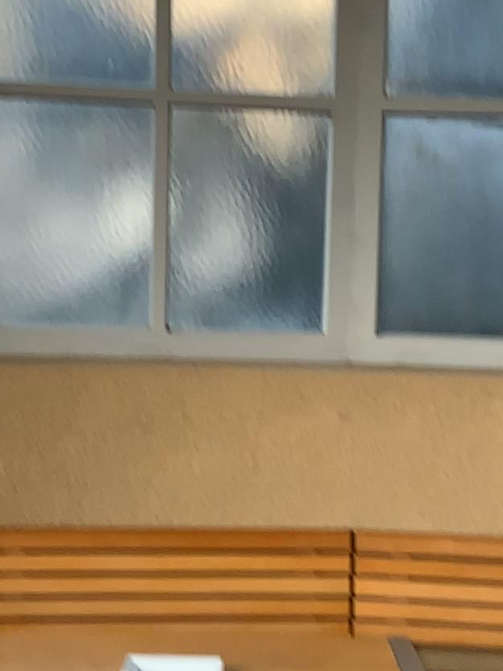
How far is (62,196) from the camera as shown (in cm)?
373

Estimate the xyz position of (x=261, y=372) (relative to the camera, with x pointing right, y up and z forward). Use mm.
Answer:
(30, -105, 3654)

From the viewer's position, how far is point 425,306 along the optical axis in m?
3.77

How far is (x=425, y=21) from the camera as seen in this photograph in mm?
3718

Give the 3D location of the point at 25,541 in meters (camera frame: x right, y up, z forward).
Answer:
(-0.62, -0.57, 3.57)

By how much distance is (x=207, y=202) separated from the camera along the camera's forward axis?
3.76 m

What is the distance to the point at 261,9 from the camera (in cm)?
370

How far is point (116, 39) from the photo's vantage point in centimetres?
369

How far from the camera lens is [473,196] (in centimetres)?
374

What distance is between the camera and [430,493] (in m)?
3.63

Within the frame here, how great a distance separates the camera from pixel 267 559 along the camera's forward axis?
360 cm

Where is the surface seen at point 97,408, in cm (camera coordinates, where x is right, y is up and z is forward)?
(-43, -21, 364)
